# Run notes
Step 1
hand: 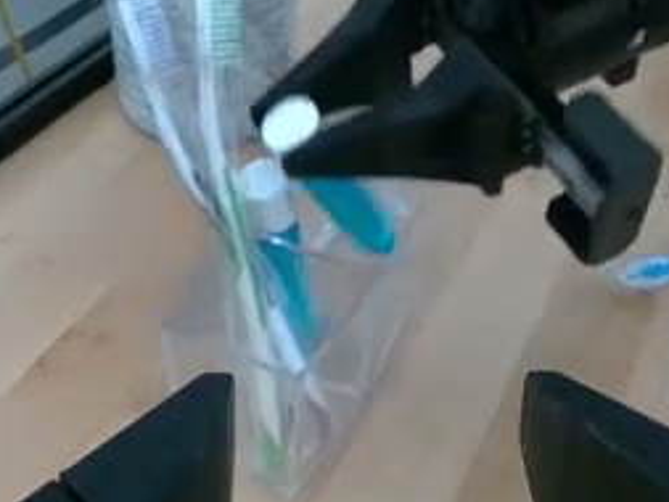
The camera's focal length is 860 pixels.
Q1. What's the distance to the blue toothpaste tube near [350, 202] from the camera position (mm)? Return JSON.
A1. {"estimate_mm": 359}

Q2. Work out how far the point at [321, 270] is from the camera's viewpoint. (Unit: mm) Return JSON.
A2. {"estimate_mm": 425}

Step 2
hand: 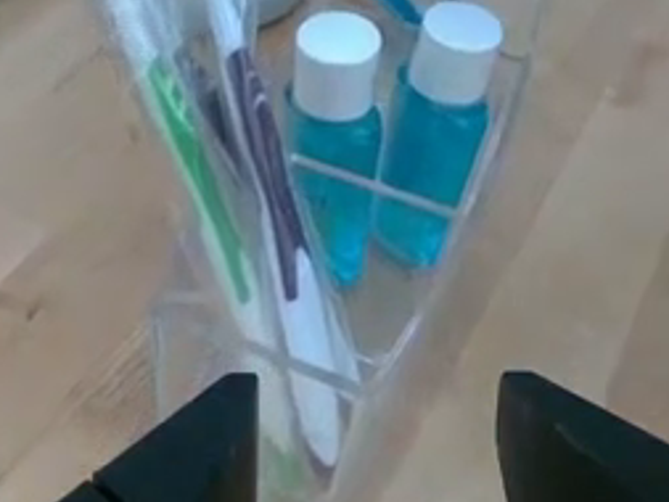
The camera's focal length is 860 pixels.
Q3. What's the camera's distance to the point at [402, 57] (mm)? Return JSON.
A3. {"estimate_mm": 252}

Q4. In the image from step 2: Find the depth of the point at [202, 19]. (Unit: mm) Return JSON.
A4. {"estimate_mm": 189}

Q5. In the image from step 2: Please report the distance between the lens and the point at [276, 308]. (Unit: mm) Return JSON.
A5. {"estimate_mm": 210}

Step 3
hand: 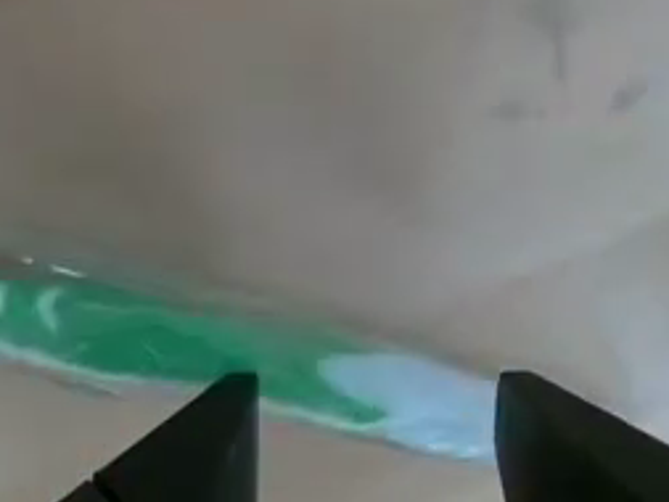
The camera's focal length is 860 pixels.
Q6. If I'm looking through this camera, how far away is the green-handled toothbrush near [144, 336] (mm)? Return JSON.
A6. {"estimate_mm": 119}

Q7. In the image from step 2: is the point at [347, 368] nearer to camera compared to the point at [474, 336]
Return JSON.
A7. {"estimate": true}

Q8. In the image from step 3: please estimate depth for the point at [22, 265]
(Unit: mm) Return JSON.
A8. {"estimate_mm": 108}

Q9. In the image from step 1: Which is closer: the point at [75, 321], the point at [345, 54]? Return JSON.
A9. {"estimate": "point at [345, 54]"}

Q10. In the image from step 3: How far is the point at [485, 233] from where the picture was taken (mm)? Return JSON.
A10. {"estimate_mm": 119}

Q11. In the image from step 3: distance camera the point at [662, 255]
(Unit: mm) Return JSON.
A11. {"estimate_mm": 127}

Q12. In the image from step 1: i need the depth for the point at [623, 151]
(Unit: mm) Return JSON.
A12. {"estimate_mm": 260}

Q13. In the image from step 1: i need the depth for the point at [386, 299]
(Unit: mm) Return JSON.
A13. {"estimate_mm": 416}

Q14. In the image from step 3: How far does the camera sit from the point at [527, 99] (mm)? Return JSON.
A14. {"estimate_mm": 106}

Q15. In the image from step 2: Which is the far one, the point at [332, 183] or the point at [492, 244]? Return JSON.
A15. {"estimate": "point at [492, 244]"}

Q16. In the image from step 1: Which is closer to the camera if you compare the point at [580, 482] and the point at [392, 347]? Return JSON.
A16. {"estimate": "point at [580, 482]"}

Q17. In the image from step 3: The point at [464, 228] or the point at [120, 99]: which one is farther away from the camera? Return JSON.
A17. {"estimate": "point at [464, 228]"}

